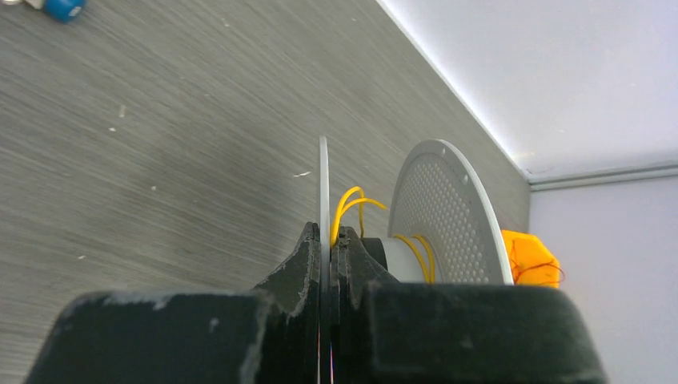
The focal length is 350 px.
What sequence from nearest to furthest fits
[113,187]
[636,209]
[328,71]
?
[113,187], [328,71], [636,209]

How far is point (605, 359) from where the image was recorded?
0.69 m

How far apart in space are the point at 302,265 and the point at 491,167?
0.74 metres

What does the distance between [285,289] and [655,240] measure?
3.036 ft

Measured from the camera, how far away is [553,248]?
84.1cm

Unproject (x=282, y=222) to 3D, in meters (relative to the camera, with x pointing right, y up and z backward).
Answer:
(-0.061, -0.033, -0.376)

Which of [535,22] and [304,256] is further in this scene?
[535,22]

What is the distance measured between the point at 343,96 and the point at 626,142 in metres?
0.65

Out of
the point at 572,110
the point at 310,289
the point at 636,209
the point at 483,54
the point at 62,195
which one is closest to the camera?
the point at 310,289

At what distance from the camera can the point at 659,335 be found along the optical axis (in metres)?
0.65

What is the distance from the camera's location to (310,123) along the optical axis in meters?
0.42

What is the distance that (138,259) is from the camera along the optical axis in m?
0.28

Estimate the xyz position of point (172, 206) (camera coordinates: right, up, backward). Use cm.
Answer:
(-14.6, -1.3, -30.1)

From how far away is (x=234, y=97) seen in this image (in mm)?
354

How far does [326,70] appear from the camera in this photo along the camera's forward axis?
450mm

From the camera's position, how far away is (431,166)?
19.7 centimetres

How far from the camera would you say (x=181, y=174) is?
309 millimetres

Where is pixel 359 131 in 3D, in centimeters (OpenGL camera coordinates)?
(2.9, 8.3, -47.8)

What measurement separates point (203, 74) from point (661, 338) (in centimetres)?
88.8

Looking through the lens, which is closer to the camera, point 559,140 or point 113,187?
point 113,187

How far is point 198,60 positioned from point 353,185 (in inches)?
9.13

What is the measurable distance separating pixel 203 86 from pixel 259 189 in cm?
11.4

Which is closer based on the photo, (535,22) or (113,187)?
(113,187)
